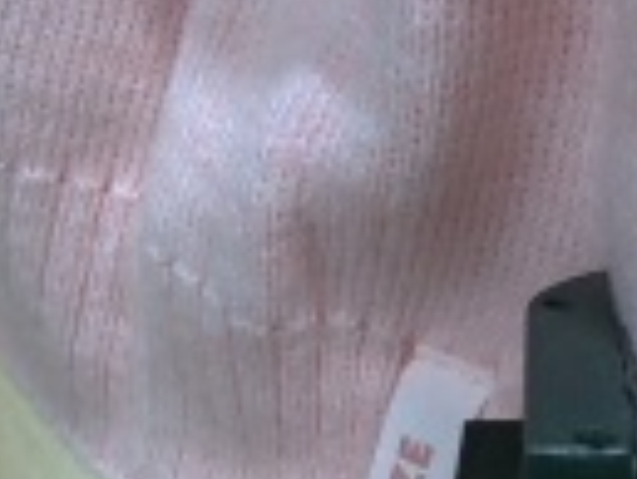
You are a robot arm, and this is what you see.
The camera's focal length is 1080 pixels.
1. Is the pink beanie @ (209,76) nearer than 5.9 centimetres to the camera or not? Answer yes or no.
no
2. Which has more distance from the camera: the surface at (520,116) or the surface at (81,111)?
the surface at (81,111)
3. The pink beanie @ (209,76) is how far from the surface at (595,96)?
5.7 centimetres
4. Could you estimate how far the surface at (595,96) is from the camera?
9.8 centimetres
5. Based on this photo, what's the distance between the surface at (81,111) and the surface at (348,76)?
5.1 centimetres
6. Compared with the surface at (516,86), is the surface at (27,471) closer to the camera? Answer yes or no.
no
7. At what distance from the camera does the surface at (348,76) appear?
11.3 centimetres
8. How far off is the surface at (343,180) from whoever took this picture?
11.9 centimetres
